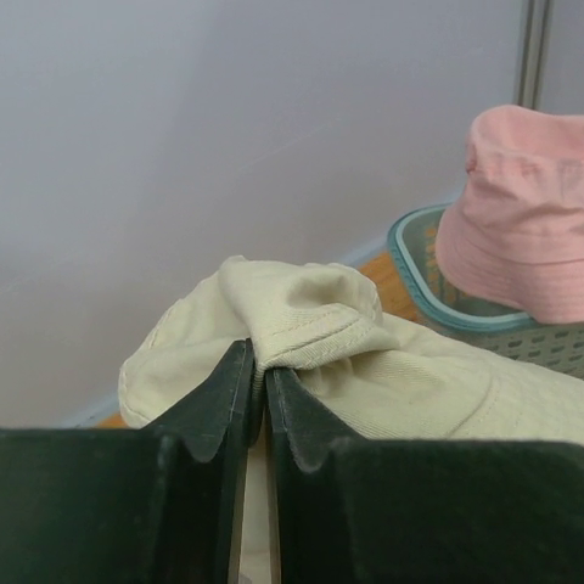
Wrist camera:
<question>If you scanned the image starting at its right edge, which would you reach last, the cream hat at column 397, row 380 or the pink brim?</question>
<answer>the cream hat</answer>
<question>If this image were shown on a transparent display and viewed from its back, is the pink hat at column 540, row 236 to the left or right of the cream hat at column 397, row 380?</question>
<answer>left</answer>
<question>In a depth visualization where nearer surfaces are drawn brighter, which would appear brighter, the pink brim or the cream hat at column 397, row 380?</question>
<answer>the cream hat</answer>
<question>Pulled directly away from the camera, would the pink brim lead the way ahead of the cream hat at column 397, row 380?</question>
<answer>yes</answer>
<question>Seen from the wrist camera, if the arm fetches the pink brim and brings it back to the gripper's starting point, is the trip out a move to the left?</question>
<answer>no</answer>
